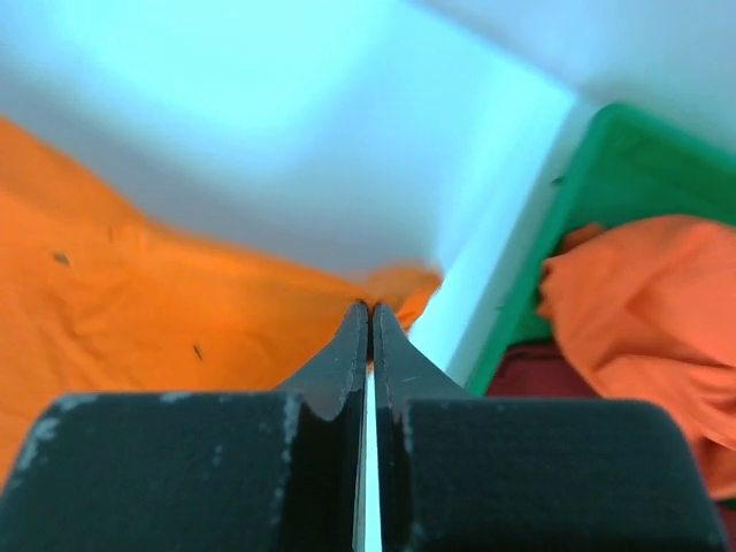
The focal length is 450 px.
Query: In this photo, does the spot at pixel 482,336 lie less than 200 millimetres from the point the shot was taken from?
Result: No
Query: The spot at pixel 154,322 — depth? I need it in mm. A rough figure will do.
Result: 389 millimetres
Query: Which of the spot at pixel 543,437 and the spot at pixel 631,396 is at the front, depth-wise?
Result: The spot at pixel 543,437
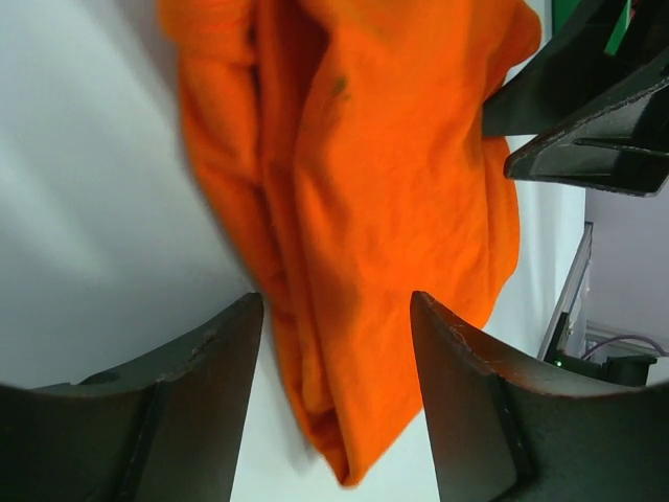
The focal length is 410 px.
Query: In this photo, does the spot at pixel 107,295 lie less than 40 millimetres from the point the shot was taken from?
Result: No
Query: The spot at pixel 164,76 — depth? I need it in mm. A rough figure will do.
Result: 110 millimetres
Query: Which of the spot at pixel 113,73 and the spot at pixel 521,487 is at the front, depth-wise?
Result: The spot at pixel 521,487
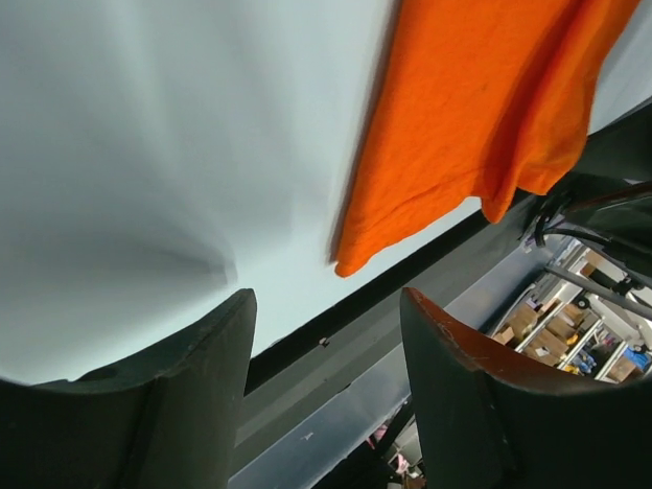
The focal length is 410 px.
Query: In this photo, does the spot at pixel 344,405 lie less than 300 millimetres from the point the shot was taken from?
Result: No
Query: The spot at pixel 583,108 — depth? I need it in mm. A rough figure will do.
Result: 238 millimetres
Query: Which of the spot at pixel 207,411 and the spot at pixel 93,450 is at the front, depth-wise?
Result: The spot at pixel 93,450
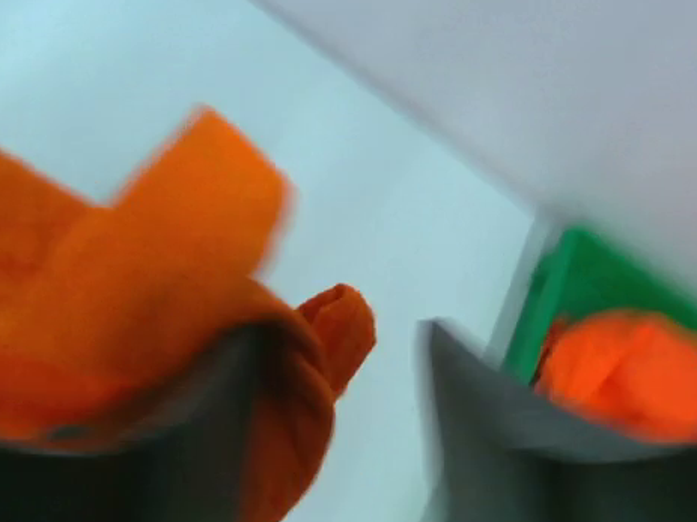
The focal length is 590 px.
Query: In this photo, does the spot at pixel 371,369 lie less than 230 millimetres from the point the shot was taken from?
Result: No
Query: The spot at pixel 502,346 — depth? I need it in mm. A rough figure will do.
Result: 581 millimetres
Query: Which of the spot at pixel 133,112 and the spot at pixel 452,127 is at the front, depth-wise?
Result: The spot at pixel 133,112
